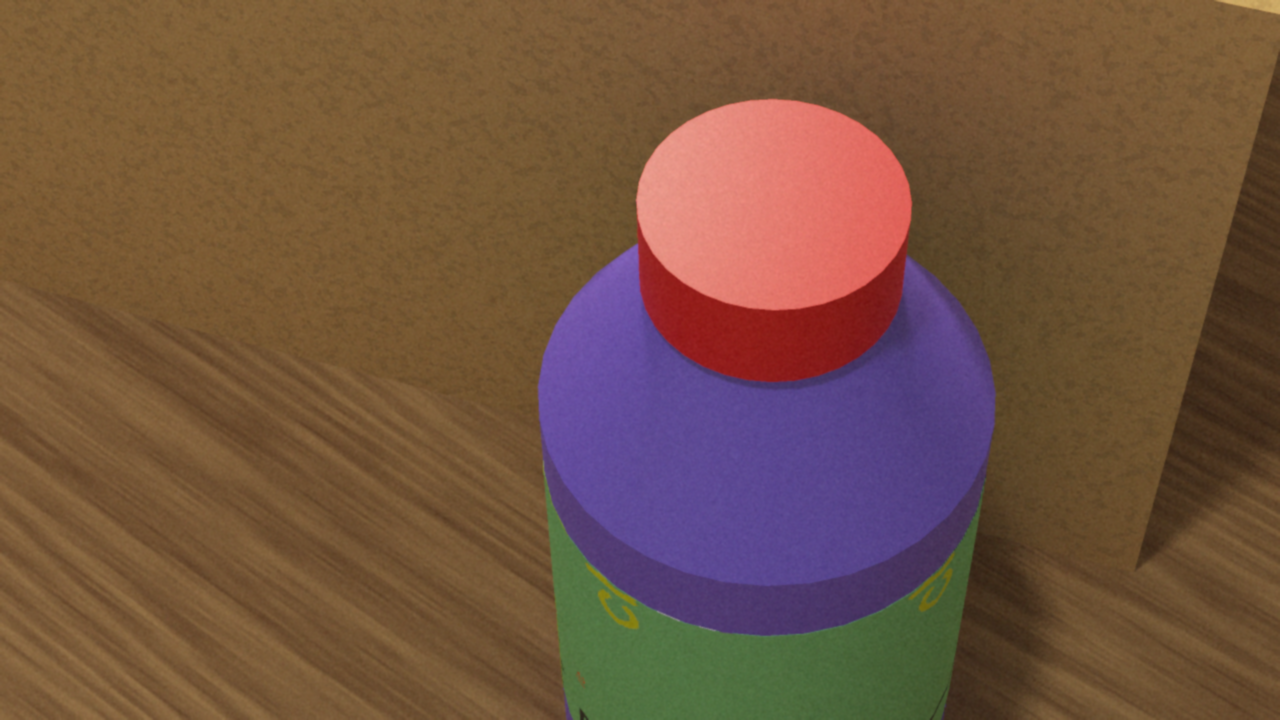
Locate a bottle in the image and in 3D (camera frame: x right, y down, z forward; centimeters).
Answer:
(764, 439), at (1.4, 0.9, 27.1)

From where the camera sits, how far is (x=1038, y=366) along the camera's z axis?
1.110 feet

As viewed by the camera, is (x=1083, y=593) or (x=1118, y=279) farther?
(x=1083, y=593)

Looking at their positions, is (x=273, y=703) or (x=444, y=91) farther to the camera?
(x=273, y=703)

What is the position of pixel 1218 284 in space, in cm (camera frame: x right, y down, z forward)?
(9.6, -1.3, 40.3)

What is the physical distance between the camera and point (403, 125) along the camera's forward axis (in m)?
0.341

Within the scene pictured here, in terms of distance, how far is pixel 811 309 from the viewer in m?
0.257

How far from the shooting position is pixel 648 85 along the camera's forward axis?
1.043 feet

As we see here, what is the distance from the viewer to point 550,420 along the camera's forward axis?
29.0 cm

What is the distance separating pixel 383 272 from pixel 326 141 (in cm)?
2.9

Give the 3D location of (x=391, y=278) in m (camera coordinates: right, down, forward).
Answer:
(-0.038, -0.012, 0.372)

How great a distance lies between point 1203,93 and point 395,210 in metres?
0.125

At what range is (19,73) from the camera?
0.360 metres

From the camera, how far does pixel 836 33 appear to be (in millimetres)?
299

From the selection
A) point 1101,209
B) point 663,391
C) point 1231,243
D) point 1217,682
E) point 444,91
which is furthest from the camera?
point 1231,243

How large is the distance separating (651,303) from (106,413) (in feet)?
0.495

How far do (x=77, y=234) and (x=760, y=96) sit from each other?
0.132 m

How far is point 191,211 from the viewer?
374 millimetres
